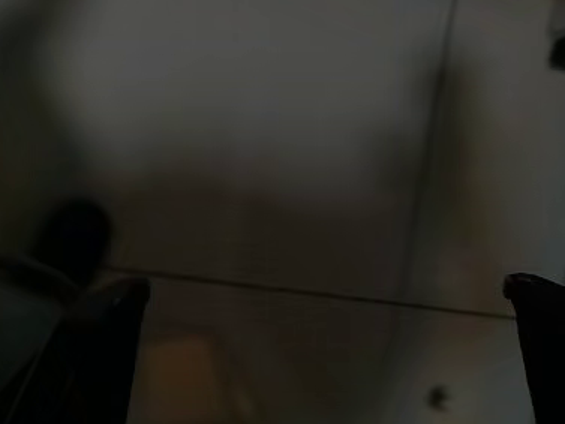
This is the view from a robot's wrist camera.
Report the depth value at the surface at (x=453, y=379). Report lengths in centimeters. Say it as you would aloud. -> Seventy-seven centimetres.
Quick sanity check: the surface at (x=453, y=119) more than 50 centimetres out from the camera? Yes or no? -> Yes.
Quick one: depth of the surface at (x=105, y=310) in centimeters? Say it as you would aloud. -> Nine centimetres.
